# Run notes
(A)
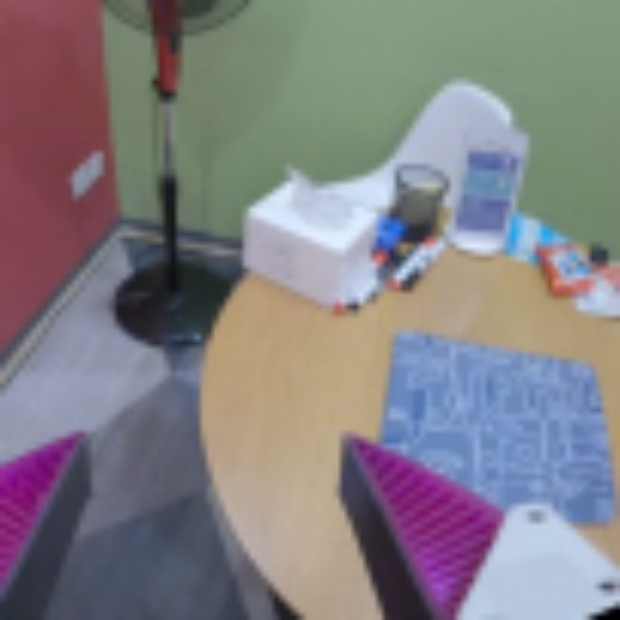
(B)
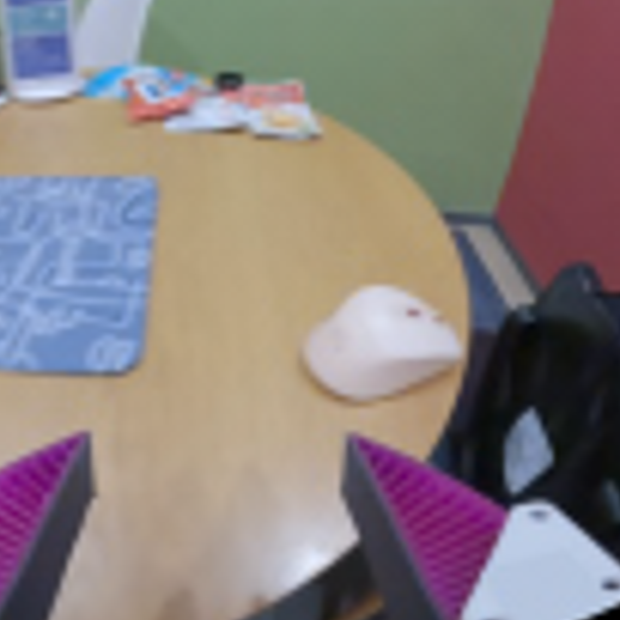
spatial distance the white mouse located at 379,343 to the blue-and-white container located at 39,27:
587 mm
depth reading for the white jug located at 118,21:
951 mm
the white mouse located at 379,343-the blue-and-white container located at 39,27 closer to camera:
The white mouse
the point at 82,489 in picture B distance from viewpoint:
136 mm
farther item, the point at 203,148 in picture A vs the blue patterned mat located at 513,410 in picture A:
The point at 203,148 in picture A
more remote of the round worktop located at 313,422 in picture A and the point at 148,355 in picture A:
The point at 148,355 in picture A
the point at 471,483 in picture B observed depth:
631 mm
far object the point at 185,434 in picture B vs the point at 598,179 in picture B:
The point at 598,179 in picture B
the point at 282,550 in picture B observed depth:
263 mm
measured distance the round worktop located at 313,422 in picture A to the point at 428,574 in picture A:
480 mm
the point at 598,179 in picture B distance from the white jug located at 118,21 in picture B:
1314 mm
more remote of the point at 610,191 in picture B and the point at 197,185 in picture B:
The point at 610,191 in picture B
